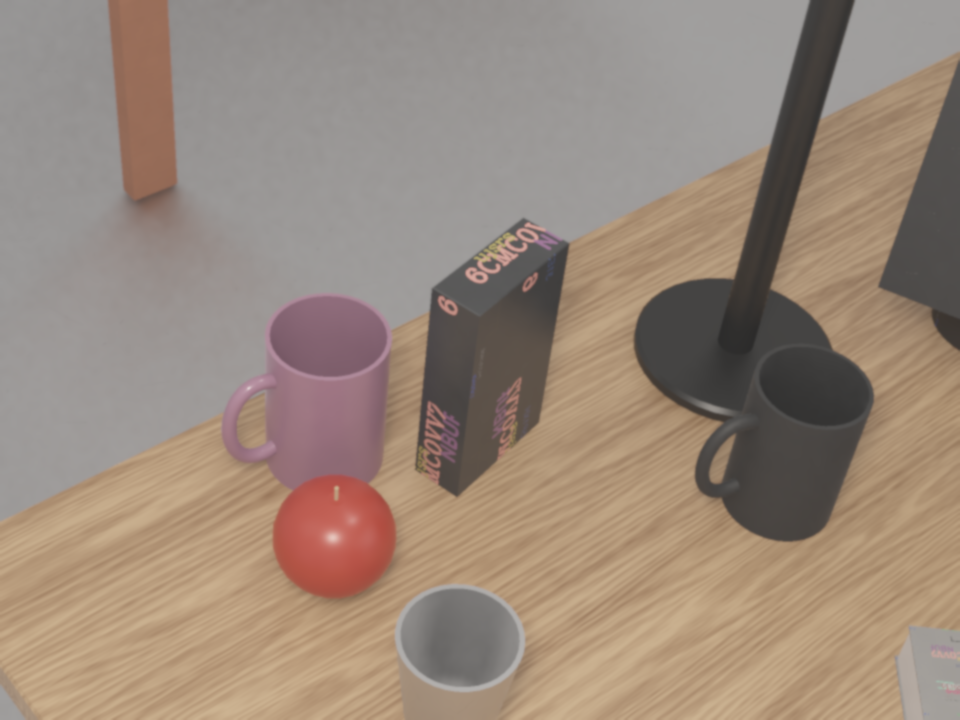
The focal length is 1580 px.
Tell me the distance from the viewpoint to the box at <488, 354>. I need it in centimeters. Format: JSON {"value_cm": 99.7}
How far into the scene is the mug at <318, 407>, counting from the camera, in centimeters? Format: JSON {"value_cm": 100.4}
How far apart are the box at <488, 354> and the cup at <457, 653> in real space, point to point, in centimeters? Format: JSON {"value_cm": 18.8}
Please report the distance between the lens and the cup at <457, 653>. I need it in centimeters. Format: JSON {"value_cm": 94.1}
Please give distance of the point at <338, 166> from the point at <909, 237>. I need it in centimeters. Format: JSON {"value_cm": 167.5}
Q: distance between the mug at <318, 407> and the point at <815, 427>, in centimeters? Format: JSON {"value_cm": 31.5}
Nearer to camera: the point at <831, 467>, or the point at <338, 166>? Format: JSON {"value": "point at <831, 467>"}
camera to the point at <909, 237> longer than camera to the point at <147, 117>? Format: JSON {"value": false}
